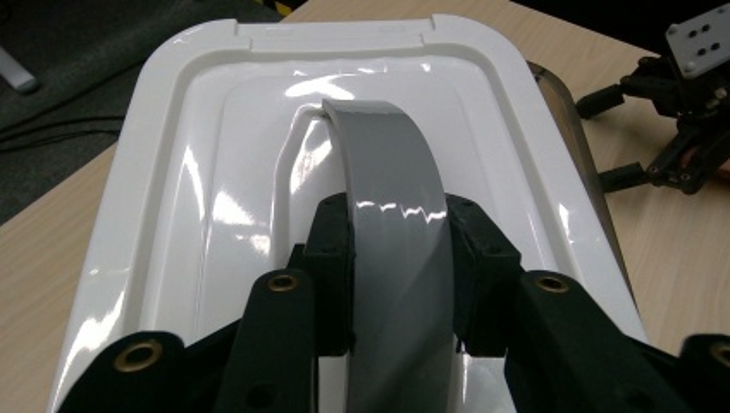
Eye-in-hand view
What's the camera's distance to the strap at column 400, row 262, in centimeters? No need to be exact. The camera is 8 cm from the strap at column 400, row 262.
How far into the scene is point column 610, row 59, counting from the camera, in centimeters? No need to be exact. 44 cm from the camera.
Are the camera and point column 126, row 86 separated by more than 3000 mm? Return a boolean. false
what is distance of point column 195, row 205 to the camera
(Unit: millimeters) Around 154 mm.
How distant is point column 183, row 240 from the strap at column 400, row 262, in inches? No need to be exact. Straight line: 4 in.
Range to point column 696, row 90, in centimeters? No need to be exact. Approximately 28 cm.
